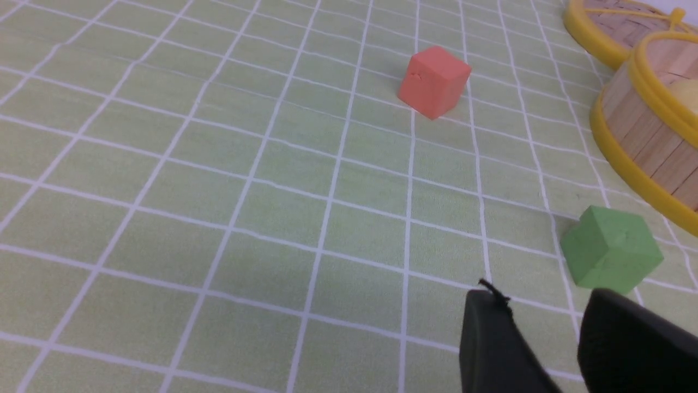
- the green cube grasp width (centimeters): 5.4
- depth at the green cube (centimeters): 26.6
